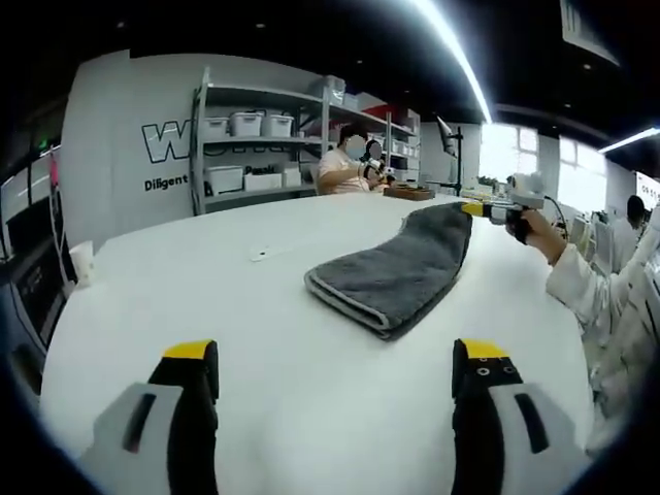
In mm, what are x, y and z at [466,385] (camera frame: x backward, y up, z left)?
(-63, -56, -53)

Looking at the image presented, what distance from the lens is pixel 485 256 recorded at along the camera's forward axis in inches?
17.25

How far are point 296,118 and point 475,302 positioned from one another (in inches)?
129.64

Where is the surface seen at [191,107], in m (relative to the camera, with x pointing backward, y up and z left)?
(-1.721, 1.616, 1.662)

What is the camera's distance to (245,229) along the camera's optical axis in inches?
24.04

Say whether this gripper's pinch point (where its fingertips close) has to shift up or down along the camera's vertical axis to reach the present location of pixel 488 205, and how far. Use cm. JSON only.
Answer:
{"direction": "up", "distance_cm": 13.1}

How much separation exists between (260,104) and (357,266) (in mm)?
2885

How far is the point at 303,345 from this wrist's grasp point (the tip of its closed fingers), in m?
0.102

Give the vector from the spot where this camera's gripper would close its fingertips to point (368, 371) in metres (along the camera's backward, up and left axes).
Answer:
(-0.051, -0.064, -0.034)

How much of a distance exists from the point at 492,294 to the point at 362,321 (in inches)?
9.20

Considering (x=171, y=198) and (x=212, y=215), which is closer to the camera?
(x=212, y=215)

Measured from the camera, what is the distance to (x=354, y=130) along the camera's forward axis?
1.566 meters

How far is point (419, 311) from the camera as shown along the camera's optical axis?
251 millimetres

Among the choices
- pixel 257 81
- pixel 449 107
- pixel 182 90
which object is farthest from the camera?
pixel 449 107

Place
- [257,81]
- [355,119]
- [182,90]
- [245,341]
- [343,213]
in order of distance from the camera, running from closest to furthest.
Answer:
[245,341] < [343,213] < [182,90] < [257,81] < [355,119]

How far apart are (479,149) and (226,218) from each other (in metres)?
6.510

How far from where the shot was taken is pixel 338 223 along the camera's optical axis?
67.4 cm

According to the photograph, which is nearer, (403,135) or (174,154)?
(174,154)

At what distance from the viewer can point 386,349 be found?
0.203 metres

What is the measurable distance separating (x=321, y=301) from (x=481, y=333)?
214 millimetres

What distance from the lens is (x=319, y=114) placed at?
2.954 metres

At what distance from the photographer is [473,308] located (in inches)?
10.03

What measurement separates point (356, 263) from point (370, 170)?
50.15 inches

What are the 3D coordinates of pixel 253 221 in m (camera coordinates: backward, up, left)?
(-0.704, 0.088, 0.278)

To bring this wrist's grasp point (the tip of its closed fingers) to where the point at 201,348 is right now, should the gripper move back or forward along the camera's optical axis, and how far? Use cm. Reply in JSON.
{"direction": "back", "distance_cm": 3.3}

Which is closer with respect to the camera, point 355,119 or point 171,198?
point 171,198

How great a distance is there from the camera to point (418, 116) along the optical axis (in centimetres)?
476.9
